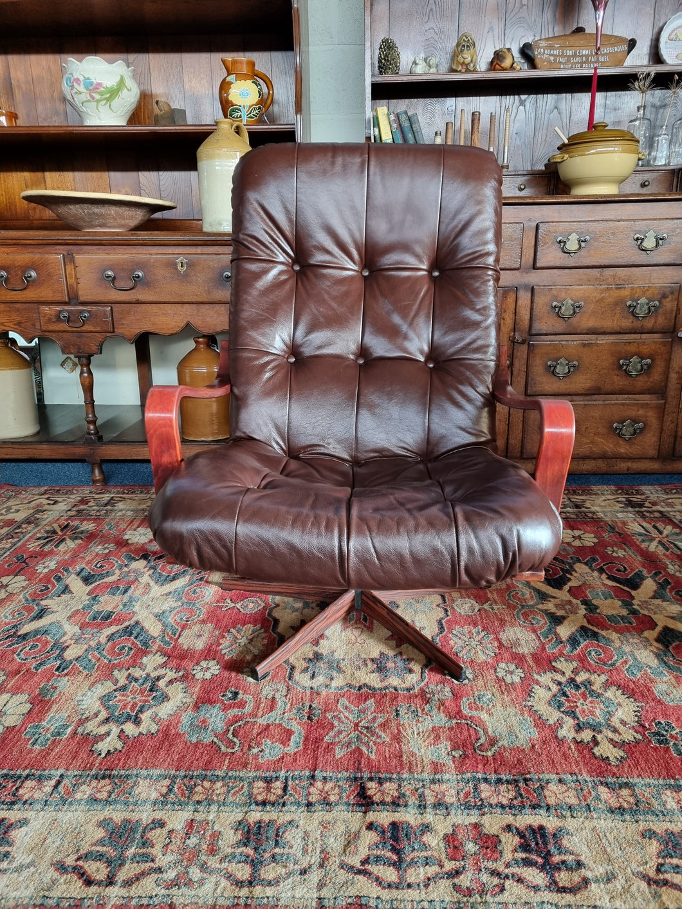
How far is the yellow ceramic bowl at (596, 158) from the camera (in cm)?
204.7
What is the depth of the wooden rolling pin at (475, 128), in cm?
223.4
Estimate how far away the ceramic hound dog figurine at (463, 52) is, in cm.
220.9
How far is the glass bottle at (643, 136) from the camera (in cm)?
226.6
